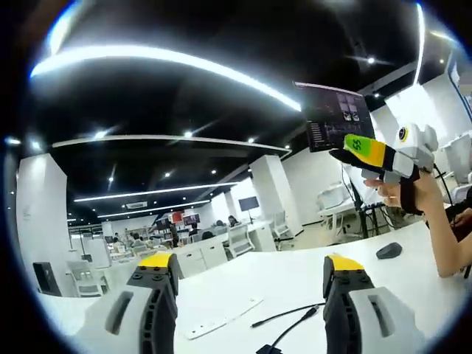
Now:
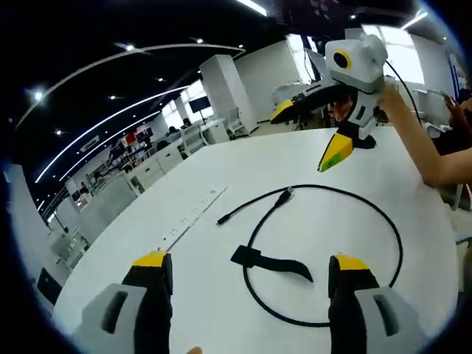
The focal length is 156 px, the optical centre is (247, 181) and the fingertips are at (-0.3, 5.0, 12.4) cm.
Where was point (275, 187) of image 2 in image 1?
[304, 304]
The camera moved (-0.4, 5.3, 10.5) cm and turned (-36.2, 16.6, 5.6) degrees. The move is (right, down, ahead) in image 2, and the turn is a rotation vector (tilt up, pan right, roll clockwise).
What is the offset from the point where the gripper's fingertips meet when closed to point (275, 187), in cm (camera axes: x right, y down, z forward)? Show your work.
In image 1: (304, 304)
Lens distortion: too large to triangulate
Depth by eye ≈ 37.5 cm
Right of the camera = (x − centre x) × depth ÷ focal length = (275 − 247) × 37.5 ÷ 156 = 6.7 cm
Down from the camera = (y − centre y) × depth ÷ focal length = (187 − 181) × 37.5 ÷ 156 = 1.4 cm
Offset = (right, down, depth) − fingertips = (6.7, 1.4, 37.5) − (-0.3, 5.0, 12.4) = (7.0, -3.6, 25.1) cm
Between the fingers? no
